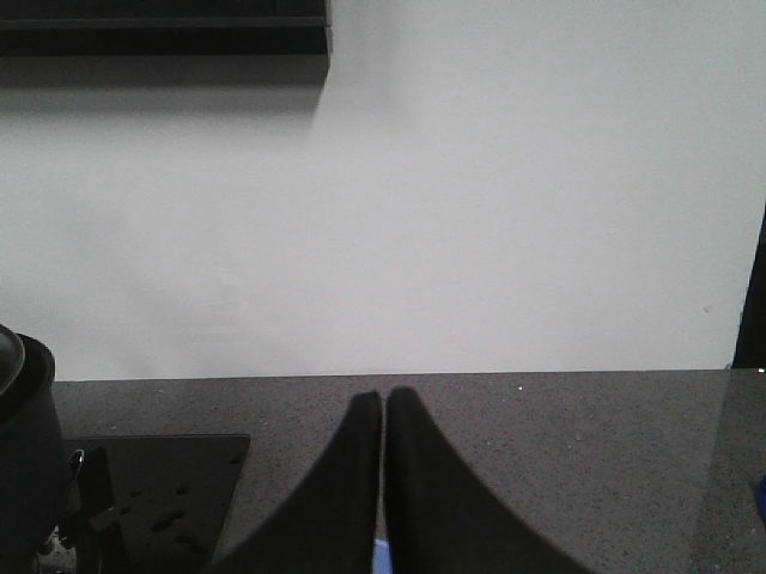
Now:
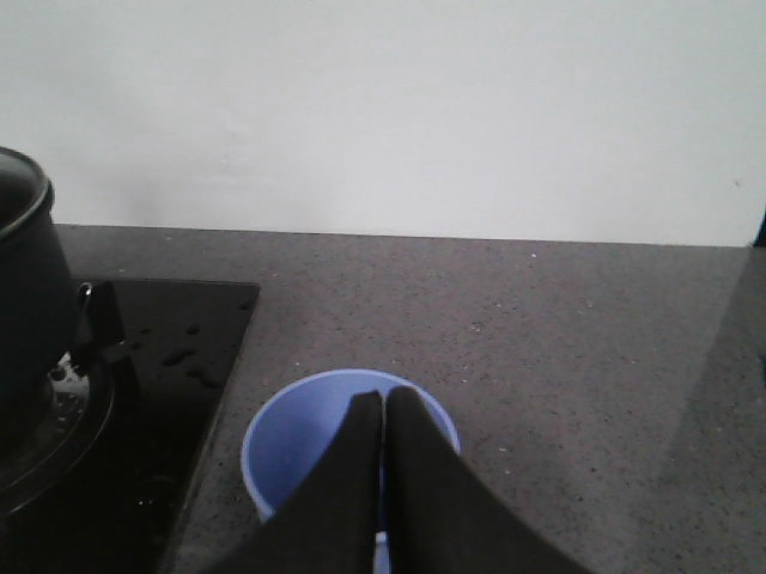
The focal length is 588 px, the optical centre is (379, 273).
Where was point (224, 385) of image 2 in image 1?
[213, 549]
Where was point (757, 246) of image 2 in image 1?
[734, 368]
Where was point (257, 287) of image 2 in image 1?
[248, 438]
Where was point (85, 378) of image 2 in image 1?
[72, 550]
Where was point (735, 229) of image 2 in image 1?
[711, 352]
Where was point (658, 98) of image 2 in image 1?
[617, 237]
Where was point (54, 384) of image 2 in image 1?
[41, 558]
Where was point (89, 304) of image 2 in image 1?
[80, 471]
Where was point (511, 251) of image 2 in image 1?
[497, 385]
